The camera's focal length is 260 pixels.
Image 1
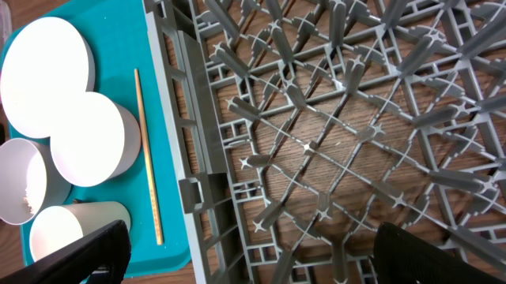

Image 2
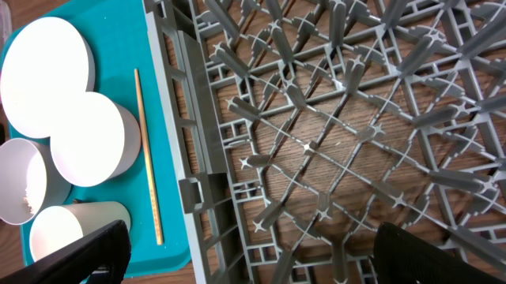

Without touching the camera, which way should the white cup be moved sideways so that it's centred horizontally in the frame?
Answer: right
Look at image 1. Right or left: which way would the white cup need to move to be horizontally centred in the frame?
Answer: right
